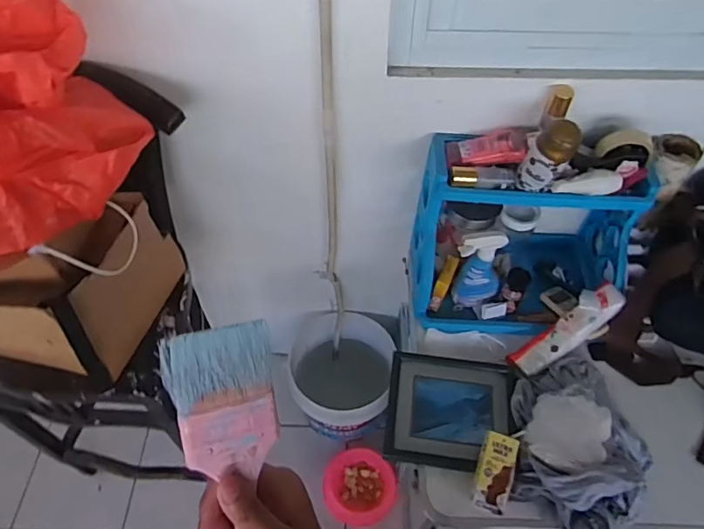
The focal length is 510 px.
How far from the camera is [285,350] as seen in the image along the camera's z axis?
1.478m

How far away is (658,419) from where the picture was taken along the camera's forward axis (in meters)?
0.972

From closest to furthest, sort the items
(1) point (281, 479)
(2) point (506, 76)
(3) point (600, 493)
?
(1) point (281, 479)
(3) point (600, 493)
(2) point (506, 76)

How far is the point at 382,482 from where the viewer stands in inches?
58.47

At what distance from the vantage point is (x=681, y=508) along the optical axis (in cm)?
92.6

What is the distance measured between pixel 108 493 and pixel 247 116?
1.186 m

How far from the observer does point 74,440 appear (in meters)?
1.387

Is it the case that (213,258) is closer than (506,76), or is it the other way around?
(506,76)

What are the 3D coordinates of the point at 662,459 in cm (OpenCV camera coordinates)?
(58.2, 36.5, 95.5)

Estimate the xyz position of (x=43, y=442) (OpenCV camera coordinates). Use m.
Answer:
(-0.767, 0.442, 1.263)

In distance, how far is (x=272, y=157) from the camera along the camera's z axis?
1082 millimetres

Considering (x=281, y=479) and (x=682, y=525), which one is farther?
(x=682, y=525)

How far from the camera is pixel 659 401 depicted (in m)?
0.988

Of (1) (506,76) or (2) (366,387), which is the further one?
(2) (366,387)

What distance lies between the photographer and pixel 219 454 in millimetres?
327

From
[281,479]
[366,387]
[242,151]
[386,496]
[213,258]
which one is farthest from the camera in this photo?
[366,387]

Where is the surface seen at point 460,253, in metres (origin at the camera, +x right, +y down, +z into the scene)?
(0.214, -0.022, 1.006)

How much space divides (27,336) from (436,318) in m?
0.728

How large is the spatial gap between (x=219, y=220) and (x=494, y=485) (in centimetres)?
82.4

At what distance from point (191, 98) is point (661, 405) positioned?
3.514ft

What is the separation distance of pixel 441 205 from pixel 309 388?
83.4 cm

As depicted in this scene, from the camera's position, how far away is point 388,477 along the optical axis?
1478mm

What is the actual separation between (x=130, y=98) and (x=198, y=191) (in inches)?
12.51
